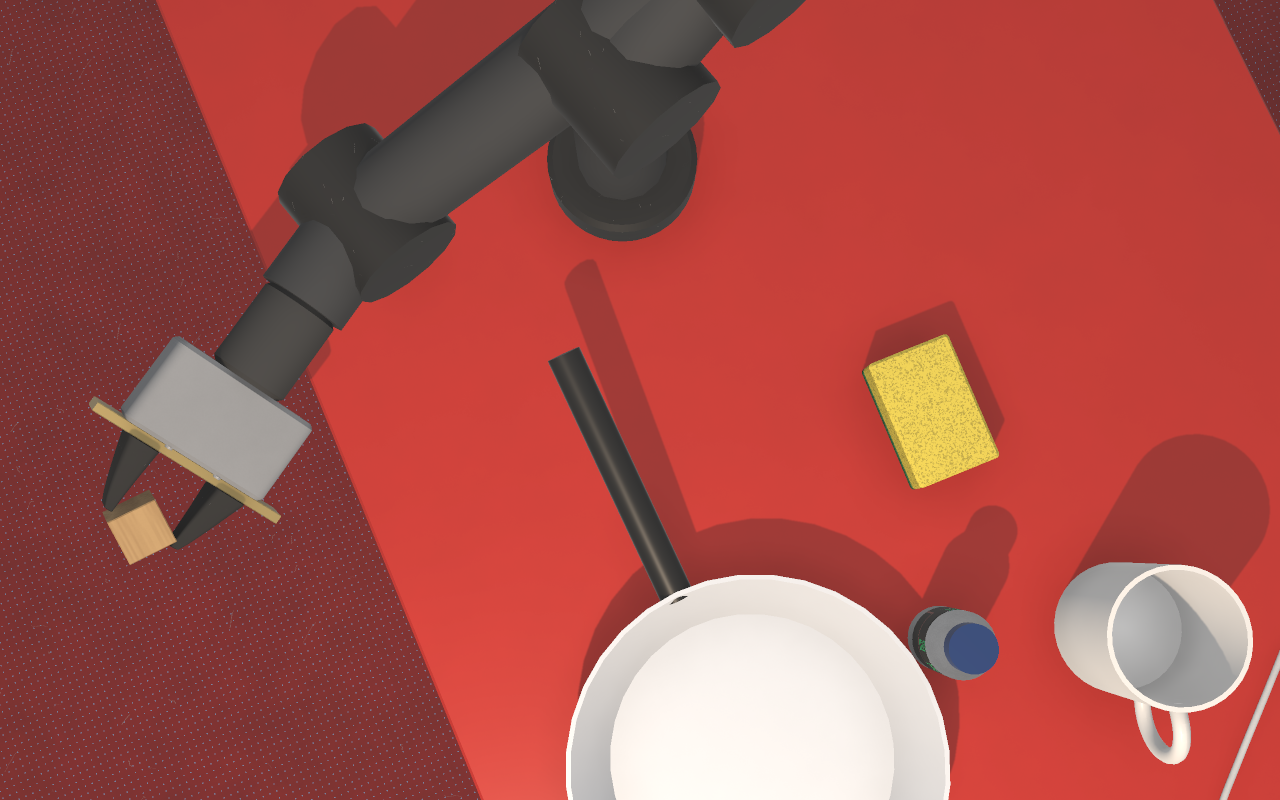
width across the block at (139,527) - 29 millimeters
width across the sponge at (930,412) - 61 millimeters
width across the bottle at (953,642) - 41 millimeters
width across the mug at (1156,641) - 113 millimeters
